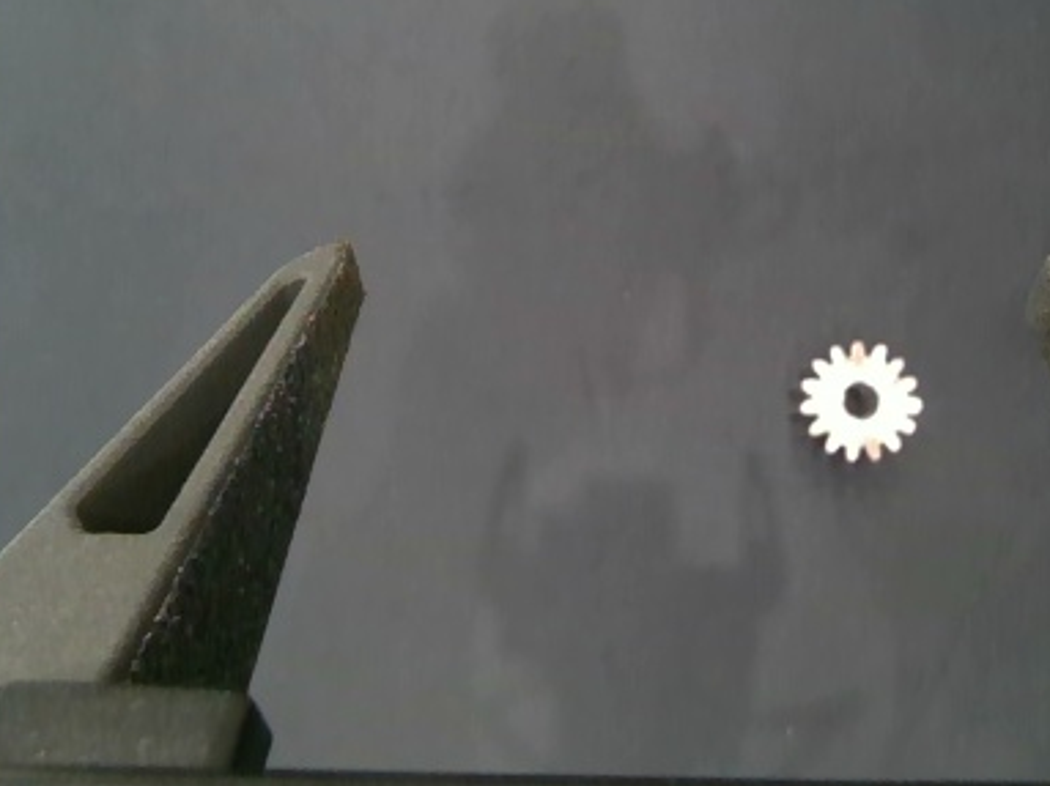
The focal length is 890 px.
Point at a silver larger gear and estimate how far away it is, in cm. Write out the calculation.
Pixel: (862, 403)
Edge pixels: (840, 349), (880, 455)
Apparent size = √((880 − 840)² + (455 − 349)²) = 113 px
Actual size ≈ 4.9 cm
Distance from the camera = focal length × actual size ÷ apparent size = 890 × 4.9 ÷ 113 = 38.6 cm
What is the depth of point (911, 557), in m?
0.392
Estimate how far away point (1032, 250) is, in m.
0.416
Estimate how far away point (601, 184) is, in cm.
42.1
